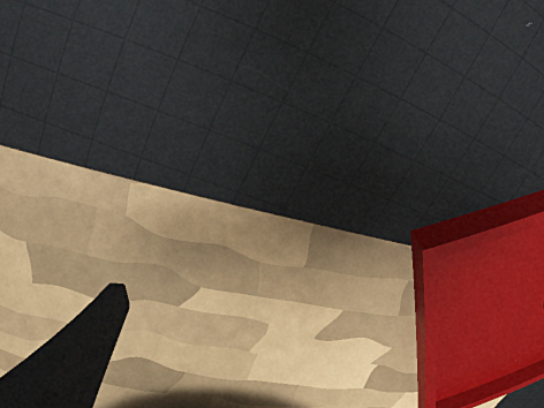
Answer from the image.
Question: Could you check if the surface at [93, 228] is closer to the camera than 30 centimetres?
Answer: Yes

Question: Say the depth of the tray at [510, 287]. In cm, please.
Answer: 17.4 centimetres

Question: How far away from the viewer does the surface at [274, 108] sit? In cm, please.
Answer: 12.7 centimetres

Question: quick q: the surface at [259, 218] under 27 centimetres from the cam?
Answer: Yes

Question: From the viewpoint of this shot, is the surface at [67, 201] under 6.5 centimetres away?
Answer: No

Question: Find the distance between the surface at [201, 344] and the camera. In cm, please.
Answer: 17.5 centimetres

